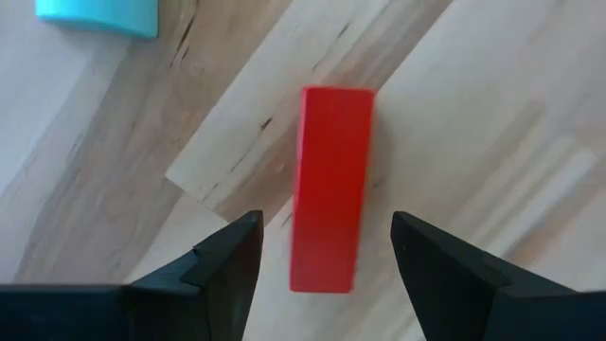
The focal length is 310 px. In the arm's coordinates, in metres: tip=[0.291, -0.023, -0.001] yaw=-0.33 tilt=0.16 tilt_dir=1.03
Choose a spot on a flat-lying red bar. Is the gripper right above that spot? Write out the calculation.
Flat-lying red bar: at (331, 185)
Where the gripper would land: (333, 227)
Error right in the image ~ -0.001 m
Error up in the image ~ 0.015 m
Image right, in the arm's axes = (cos(yaw), sin(yaw)) = (cos(-0.33), sin(-0.33)) = (0.946, -0.324)
Image up, in the arm's axes = (-sin(yaw), cos(yaw)) = (0.324, 0.946)
Move = error right * image right + error up * image up = -0.001 * (0.946, -0.324) + 0.015 * (0.324, 0.946) = (0.004, 0.015) m
New position = tip + move = (0.291, -0.023) + (0.004, 0.015) = (0.295, -0.008) m
Length of the move = sqrt(0.004**2 + 0.015**2) = 0.016 m
Lined up (within 0.02 m)? 0.016 < 0.02, so yes
